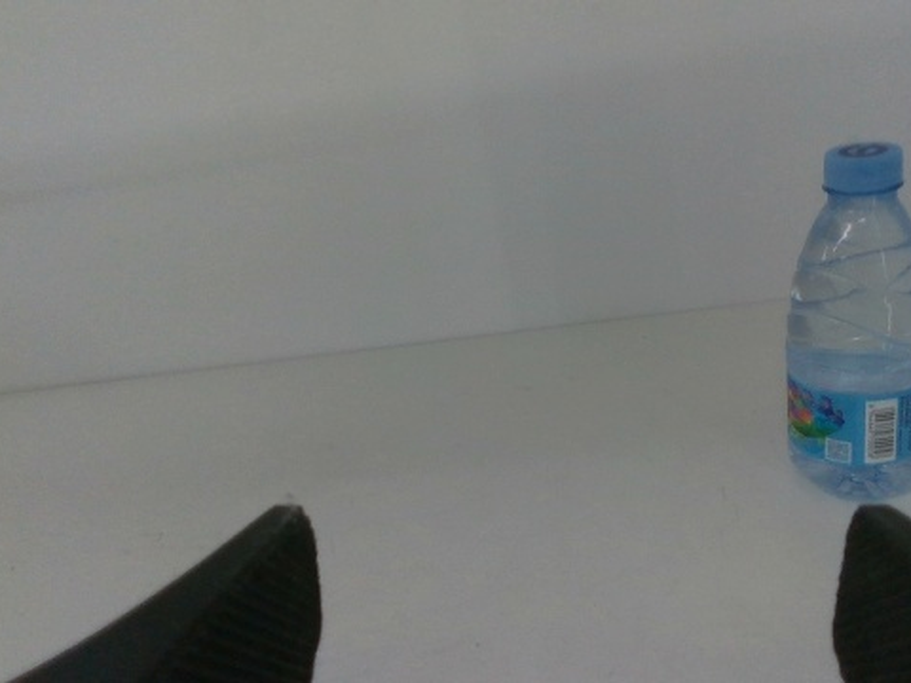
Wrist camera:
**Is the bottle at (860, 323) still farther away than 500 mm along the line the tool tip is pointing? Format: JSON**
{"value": false}

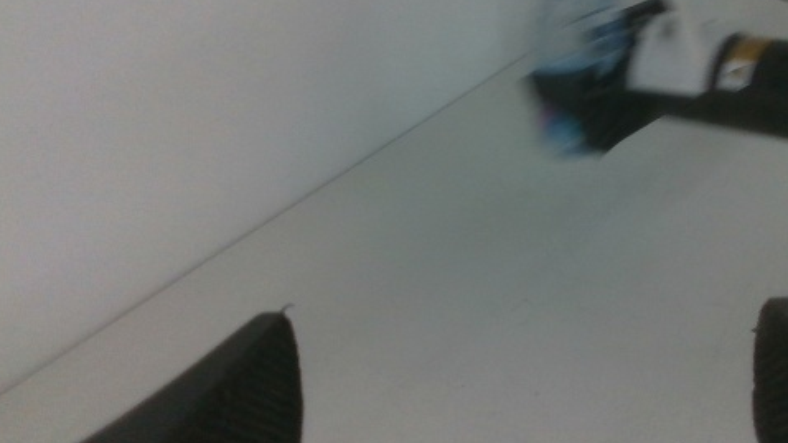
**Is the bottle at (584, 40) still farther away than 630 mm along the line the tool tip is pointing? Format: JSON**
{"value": false}

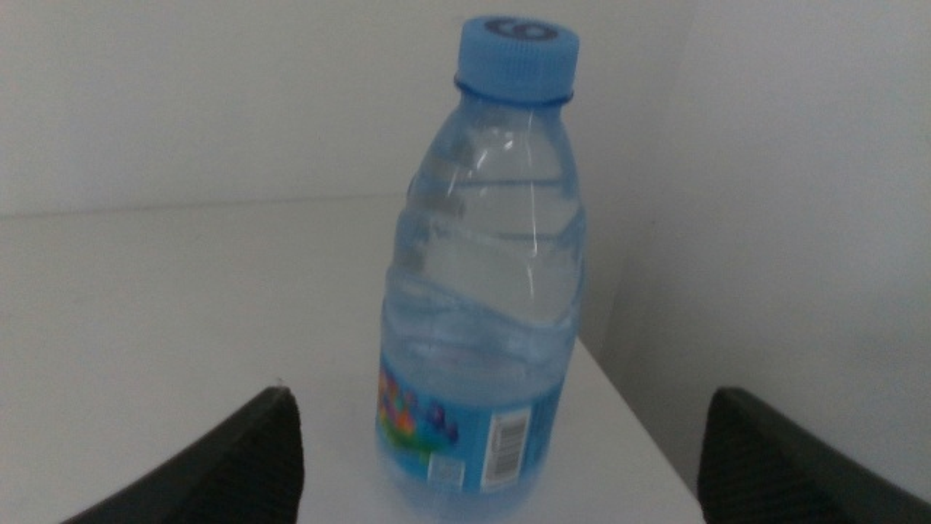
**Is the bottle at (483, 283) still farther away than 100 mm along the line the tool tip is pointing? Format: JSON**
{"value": false}

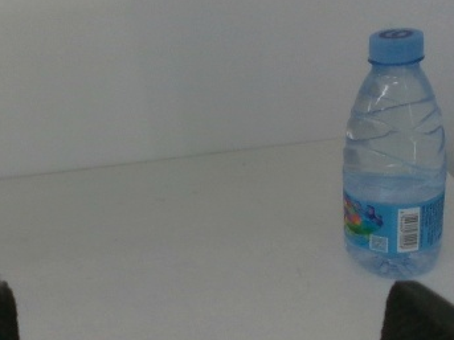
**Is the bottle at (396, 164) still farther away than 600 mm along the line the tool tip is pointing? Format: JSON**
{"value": false}

